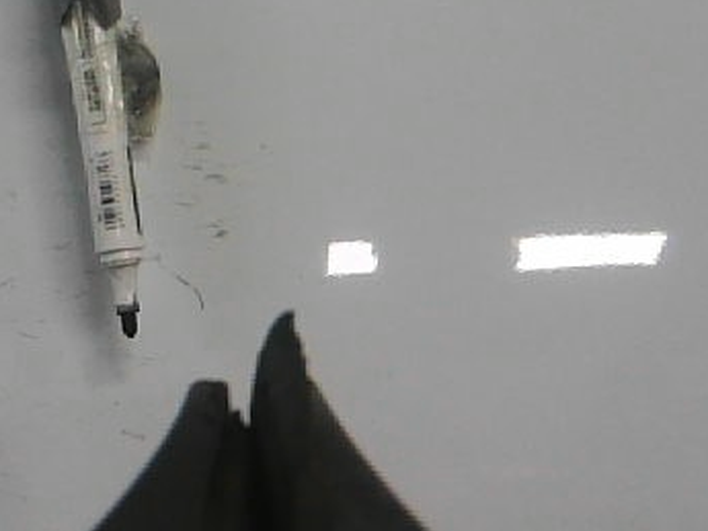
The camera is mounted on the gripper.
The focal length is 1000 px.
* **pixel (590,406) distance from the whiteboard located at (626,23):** 12.7 centimetres
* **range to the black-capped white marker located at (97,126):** 29.9 centimetres
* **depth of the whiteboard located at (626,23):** 34.4 centimetres
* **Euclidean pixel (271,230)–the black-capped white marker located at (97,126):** 6.6 centimetres
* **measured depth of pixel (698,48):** 34.7 centimetres
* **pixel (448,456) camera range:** 32.4 centimetres
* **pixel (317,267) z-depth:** 32.8 centimetres
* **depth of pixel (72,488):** 31.2 centimetres
